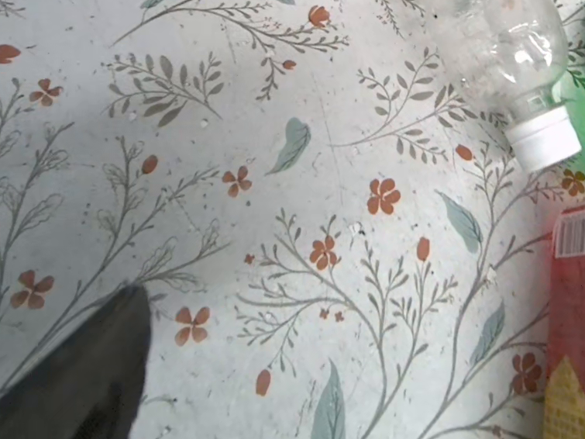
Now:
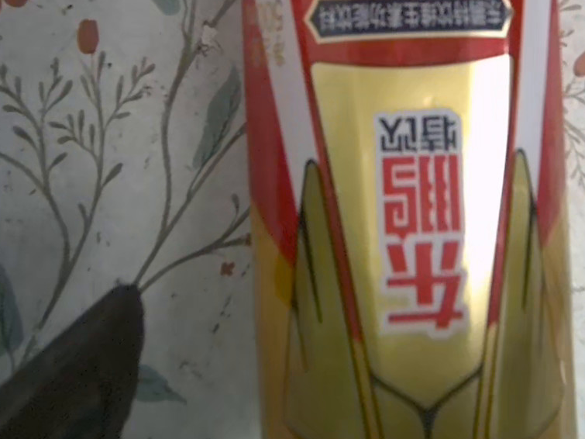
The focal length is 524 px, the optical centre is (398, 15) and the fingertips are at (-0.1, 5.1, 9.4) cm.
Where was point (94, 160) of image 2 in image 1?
[411, 335]
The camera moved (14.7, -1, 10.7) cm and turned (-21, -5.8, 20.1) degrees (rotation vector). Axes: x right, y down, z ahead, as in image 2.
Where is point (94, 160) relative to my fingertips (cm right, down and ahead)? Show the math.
Match in image 1: (411, 335)
Lens distortion: small
With the camera's turn undone = (411, 335) rotated by (21, 5.8, -20.1) degrees = (525, 88)
Shift in x = 525 - 94 = 431 px
Pixels from centre = 525 - 398 = 127 px
Depth = (focal length · move right - pixels from centre · move ahead) / shift = (524 · 14.7 - 127 · 10.7) / 431 = (7702.8 - 1358.9) / 431 = 6343.9 / 431 = 14.7 cm
Right of the camera ≈ -8.6 cm
Down from the camera ≈ 3.8 cm
From the fingertips = (right, down, depth) - fingertips = (-8.6, 3.8, 14.7) - (-0.1, 5.1, 9.4) = (-8.5, -1.3, 5.3) cm
Between the fingers? no
